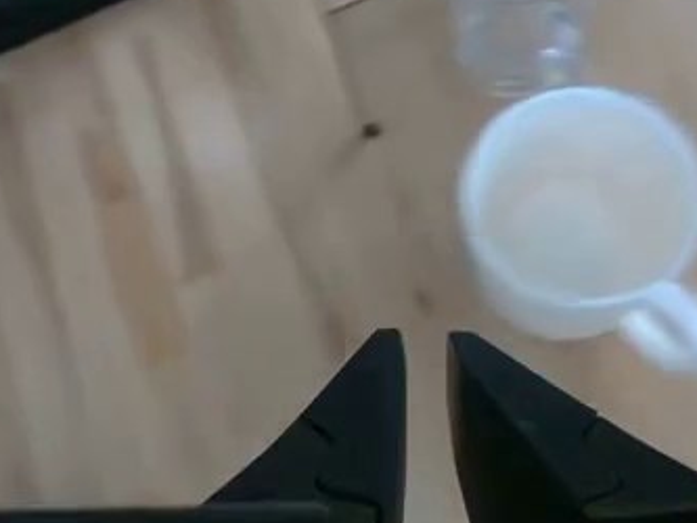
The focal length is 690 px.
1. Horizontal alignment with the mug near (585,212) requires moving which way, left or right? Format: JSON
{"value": "right"}
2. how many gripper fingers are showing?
two
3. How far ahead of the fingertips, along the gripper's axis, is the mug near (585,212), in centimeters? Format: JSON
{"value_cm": 17.6}
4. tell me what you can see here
a white mug with a handle sits on a light wooden surface, with something clear and glassy just behind it. two black gripper fingers come in from the bottom, and there's part of a dark object in the top left corner. the picture is a bit blurry.
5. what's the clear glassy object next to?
it's next to the white mug.
